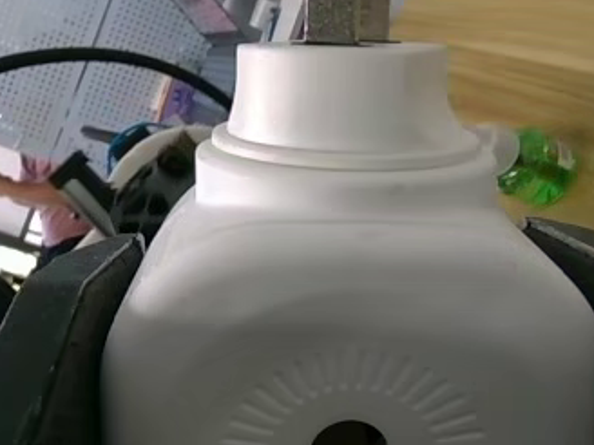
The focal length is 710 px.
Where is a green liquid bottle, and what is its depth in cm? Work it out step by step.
Pixel: (540, 161)
Edges: (536, 129), (536, 205)
Span in pixels = 205 - 129 = 76 px
Real span ≈ 4.6 cm
Distance from the camera = focal length * real span / span in pixels = 710 * 4.6 / 76 = 43.0 cm
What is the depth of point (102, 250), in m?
0.09
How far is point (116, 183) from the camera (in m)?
0.29
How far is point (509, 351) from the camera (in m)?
0.07
